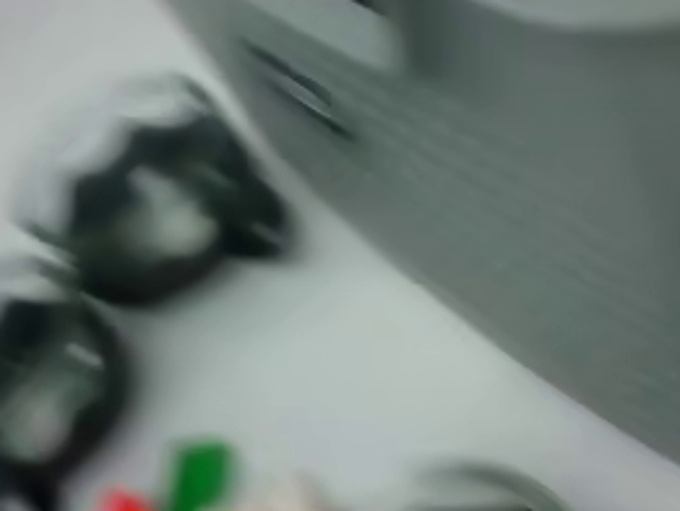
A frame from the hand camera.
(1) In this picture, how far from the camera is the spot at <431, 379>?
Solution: 45.1 centimeters.
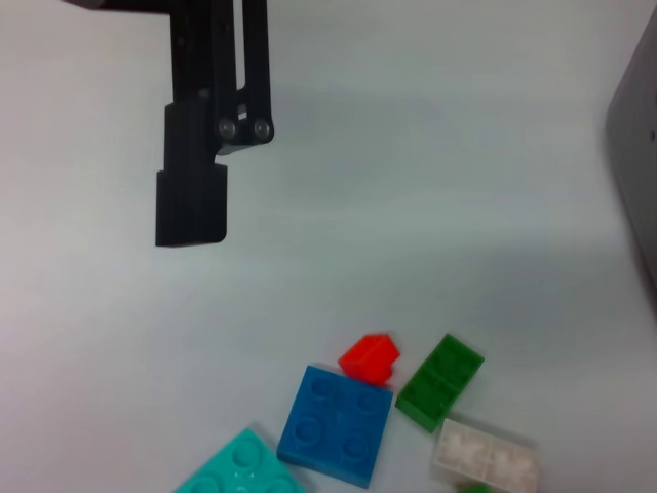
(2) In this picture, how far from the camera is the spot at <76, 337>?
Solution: 22.4 centimeters.
